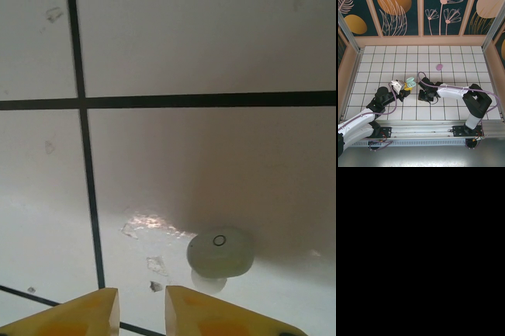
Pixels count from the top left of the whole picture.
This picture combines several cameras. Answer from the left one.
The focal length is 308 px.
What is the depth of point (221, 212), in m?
0.10
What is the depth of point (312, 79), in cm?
8.1
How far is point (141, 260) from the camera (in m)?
0.12
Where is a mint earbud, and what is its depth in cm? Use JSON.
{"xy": [221, 250], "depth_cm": 9.6}
